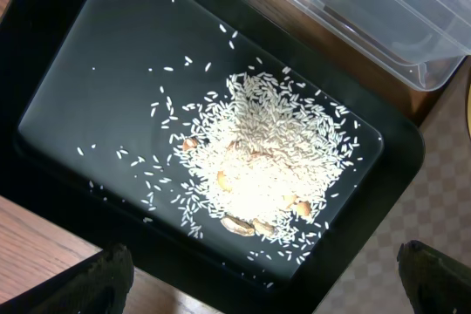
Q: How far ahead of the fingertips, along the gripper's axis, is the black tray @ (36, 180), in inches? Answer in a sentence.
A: The forward offset of the black tray @ (36, 180) from the gripper's fingertips along the tool axis is 4.2 inches.
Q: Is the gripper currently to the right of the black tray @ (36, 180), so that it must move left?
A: yes
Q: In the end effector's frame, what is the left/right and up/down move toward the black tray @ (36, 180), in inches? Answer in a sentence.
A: The sideways and vertical offset from the gripper's axis to the black tray @ (36, 180) is 6.6 inches left and 1.3 inches down.
